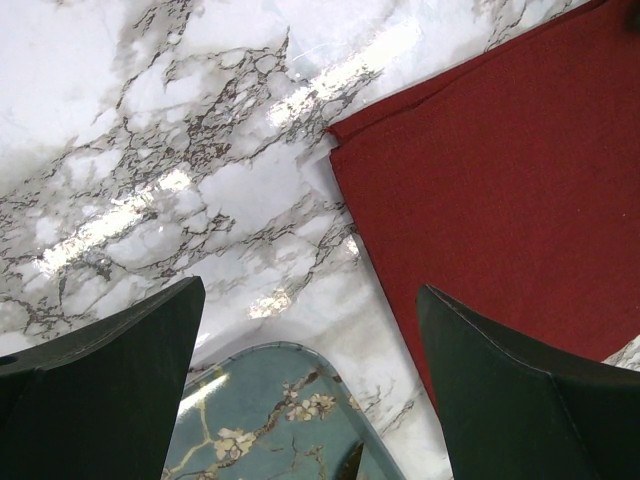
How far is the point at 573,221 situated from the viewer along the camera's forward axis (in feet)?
0.93

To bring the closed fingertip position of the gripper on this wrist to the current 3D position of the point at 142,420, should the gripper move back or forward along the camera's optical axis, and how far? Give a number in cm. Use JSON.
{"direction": "back", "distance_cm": 4.7}

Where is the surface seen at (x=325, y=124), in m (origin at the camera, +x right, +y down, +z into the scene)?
(0.002, -0.070, 0.229)

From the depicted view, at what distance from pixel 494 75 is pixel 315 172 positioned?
13.2 centimetres

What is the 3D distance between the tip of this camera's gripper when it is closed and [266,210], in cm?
9.2

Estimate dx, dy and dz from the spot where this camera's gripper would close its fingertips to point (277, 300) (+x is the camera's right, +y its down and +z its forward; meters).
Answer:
(-0.021, 0.015, 0.091)

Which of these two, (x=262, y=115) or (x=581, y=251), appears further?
(x=581, y=251)

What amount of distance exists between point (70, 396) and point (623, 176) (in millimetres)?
354

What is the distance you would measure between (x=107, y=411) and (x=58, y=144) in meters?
0.16

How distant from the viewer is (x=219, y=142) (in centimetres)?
21.5

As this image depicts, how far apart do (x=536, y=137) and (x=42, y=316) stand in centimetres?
32.1

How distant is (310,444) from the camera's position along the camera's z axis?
25.9 centimetres

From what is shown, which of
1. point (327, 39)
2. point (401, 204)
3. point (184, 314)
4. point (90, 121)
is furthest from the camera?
point (401, 204)

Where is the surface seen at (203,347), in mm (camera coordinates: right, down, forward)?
(-71, 62, 234)

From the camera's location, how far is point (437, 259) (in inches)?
10.22

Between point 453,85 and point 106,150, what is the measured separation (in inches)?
8.04

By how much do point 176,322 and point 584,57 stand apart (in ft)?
1.00

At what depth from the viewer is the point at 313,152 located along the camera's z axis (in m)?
0.23

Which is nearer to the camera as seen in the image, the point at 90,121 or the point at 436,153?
the point at 90,121

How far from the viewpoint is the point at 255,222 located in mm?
228

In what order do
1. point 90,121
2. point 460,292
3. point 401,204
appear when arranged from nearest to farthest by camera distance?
1. point 90,121
2. point 401,204
3. point 460,292

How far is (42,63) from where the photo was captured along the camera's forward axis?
0.19m

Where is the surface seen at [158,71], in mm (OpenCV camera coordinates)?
(-85, -90, 201)

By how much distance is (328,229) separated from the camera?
241mm

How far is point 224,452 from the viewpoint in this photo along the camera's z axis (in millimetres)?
244

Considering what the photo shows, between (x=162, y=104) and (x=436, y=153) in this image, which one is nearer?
(x=162, y=104)

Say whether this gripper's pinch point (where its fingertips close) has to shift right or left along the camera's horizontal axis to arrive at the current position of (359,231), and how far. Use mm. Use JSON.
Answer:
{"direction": "right", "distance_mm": 29}
